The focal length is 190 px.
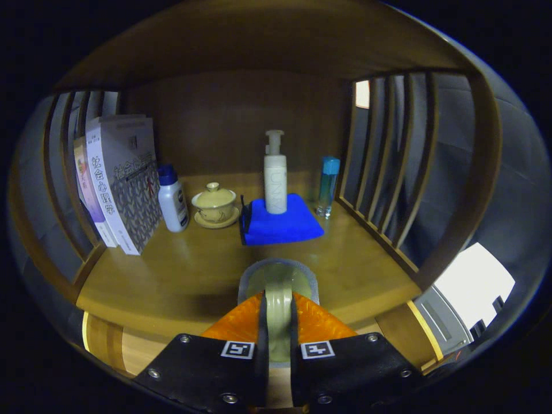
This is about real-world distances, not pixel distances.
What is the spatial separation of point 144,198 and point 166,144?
0.486ft

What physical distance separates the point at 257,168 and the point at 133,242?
0.304 meters

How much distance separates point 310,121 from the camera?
14.60 inches

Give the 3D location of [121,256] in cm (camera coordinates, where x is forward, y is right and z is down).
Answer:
(23.4, -27.2, 9.4)

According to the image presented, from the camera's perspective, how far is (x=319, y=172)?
440mm

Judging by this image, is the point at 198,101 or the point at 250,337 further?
the point at 198,101

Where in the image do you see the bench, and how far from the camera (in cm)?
(181, 276), 22.2 cm

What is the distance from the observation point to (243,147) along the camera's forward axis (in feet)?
1.242

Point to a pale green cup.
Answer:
(278, 287)

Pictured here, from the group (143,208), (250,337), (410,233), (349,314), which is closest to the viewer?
(250,337)

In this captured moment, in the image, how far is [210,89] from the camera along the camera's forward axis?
0.297 metres

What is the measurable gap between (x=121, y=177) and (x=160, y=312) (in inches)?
8.73

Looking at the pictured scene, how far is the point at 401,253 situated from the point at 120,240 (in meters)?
0.462

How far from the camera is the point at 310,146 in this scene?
0.404m

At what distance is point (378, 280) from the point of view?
22.0cm

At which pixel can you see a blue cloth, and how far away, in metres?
[282, 227], 0.317 metres

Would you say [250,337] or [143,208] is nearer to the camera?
[250,337]

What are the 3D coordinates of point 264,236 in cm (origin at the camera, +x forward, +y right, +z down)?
(30.1, -1.9, 5.5)

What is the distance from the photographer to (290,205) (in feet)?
1.305

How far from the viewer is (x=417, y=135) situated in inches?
27.22
